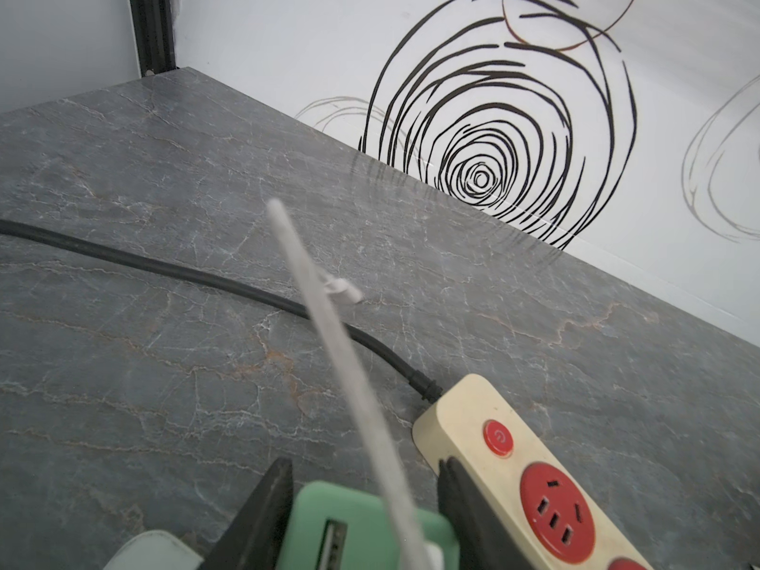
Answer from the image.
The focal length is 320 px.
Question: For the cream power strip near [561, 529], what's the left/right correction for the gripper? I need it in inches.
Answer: Right 3.4 in

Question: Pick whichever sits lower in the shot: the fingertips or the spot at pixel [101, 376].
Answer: The fingertips

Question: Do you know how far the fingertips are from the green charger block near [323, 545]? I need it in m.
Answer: About 0.031 m

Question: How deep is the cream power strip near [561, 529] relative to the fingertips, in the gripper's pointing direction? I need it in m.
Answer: About 0.018 m

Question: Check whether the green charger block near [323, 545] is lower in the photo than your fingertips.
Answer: Yes

